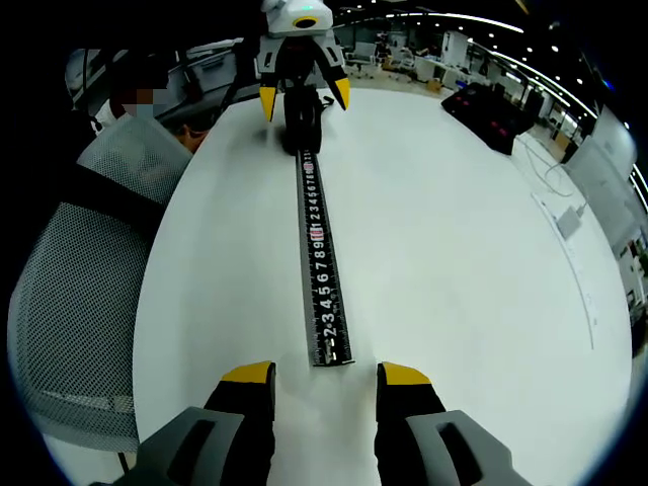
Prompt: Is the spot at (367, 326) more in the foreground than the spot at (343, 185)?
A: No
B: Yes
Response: B

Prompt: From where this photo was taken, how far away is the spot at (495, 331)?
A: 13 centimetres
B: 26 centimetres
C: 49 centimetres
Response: A

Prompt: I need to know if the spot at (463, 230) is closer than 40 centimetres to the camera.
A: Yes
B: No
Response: A

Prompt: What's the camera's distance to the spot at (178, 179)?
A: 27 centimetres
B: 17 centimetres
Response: A

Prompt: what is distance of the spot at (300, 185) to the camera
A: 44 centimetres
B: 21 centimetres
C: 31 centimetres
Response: B

